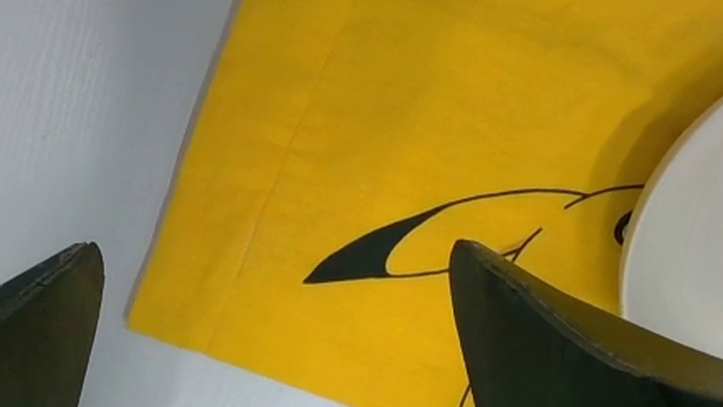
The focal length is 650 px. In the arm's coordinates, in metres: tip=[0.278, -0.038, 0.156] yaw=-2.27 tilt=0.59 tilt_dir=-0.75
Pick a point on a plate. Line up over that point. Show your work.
Plate: at (708, 245)
Where the gripper would land: (266, 130)
Error right in the picture ≈ 0.205 m
Error up in the picture ≈ -0.056 m
Picture right, in the arm's axes = (cos(yaw), sin(yaw)) = (cos(-2.27), sin(-2.27)) = (-0.644, -0.765)
Picture up, in the arm's axes = (-sin(yaw), cos(yaw)) = (0.765, -0.644)
Move = error right × picture right + error up × picture up = 0.205 × (-0.644, -0.765) + (-0.056) × (0.765, -0.644) = (-0.175, -0.121) m
Goal = tip + move = (0.278, -0.038) + (-0.175, -0.121) = (0.103, -0.159) m
Length of the move = √((-0.175)² + (-0.121)²) = 0.213 m
Lined up before the move (within 0.02 m)? 0.213 ≥ 0.02, so no
